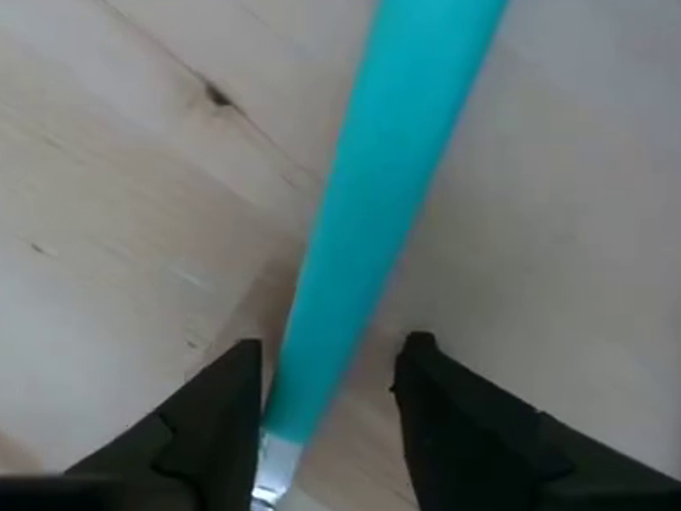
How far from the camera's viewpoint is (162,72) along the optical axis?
94 mm

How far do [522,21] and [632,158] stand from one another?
27 millimetres

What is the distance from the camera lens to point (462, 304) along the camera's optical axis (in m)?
0.100

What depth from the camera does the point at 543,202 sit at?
0.096 m

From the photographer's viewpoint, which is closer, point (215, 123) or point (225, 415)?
point (225, 415)

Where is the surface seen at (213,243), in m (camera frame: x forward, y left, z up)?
(0.100, 0.023, 0.002)

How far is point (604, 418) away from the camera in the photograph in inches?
4.09

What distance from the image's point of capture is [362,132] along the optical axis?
0.266 feet

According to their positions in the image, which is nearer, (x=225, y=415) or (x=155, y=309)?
(x=225, y=415)

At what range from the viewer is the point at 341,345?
9.2 cm

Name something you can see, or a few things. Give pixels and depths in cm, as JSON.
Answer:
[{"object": "turquoise-handled spoon", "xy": [402, 143], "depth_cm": 8.0}]

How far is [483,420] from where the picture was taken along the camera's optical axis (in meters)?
0.074

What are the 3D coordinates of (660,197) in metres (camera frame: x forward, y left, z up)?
(0.095, -0.049, 0.009)

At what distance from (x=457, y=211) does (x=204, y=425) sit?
54 millimetres

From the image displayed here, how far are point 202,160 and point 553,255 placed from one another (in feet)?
0.199

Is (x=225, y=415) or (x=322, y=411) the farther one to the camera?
(x=322, y=411)

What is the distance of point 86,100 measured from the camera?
0.096 meters
